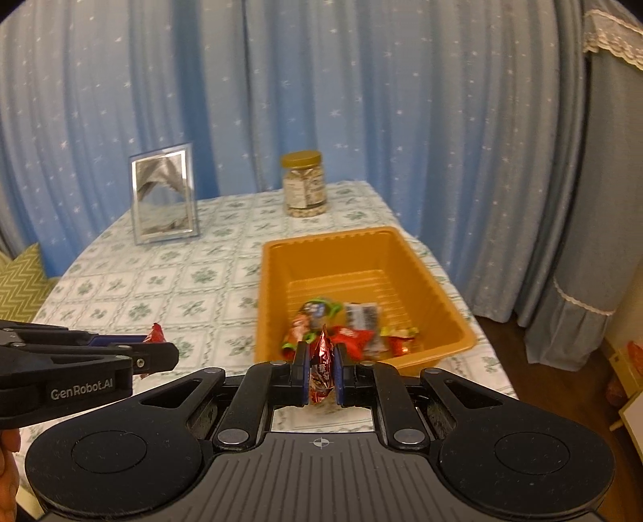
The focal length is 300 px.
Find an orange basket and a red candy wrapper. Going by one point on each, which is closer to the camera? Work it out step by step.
Orange basket: pixel (367, 265), depth ≈ 48.0 cm
Red candy wrapper: pixel (318, 368), depth ≈ 12.8 cm
Depths: 12.8 < 48.0
Closer to the camera: red candy wrapper
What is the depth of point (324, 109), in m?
0.79
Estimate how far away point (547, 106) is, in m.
0.73
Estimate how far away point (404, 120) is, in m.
0.85
